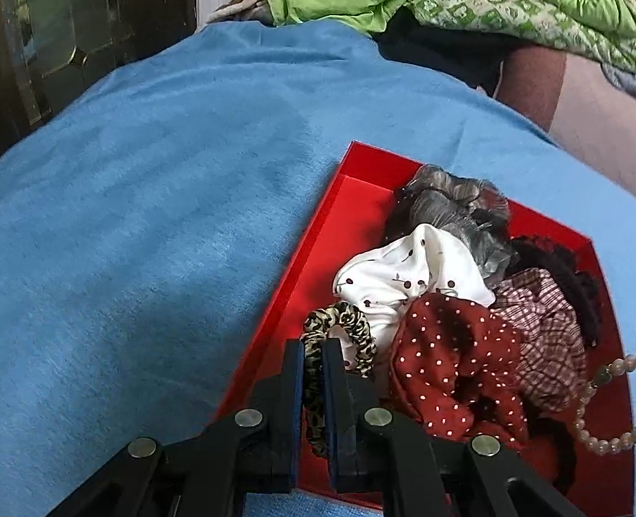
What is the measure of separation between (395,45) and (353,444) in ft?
2.059

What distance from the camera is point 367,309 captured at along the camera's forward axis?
0.154 m

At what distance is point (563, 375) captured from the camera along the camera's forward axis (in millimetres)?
144

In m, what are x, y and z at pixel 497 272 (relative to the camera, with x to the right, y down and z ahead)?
(0.110, 0.008, 0.192)

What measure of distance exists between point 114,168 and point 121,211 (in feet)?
0.201

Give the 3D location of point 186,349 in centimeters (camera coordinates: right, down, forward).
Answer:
(-7.0, 4.8, 17.0)

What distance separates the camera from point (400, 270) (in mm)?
155

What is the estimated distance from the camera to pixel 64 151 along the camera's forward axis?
26.6cm

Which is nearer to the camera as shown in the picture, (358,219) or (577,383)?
(577,383)

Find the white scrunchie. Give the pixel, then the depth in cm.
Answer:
[405,266], 15.6 cm

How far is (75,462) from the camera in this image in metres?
0.119

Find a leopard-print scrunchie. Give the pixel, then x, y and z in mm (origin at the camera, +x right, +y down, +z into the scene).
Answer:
[349, 327], at (13, 28, 136)

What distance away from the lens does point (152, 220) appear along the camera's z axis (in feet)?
0.743

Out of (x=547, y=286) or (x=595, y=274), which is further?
(x=595, y=274)

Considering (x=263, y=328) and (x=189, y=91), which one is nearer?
(x=263, y=328)

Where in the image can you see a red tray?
(316, 243)

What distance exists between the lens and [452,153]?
345 millimetres

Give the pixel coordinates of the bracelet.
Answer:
[620, 413]

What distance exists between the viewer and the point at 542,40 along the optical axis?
1.349 feet

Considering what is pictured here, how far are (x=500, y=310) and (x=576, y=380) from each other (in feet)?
0.208

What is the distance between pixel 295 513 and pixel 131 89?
0.437 meters
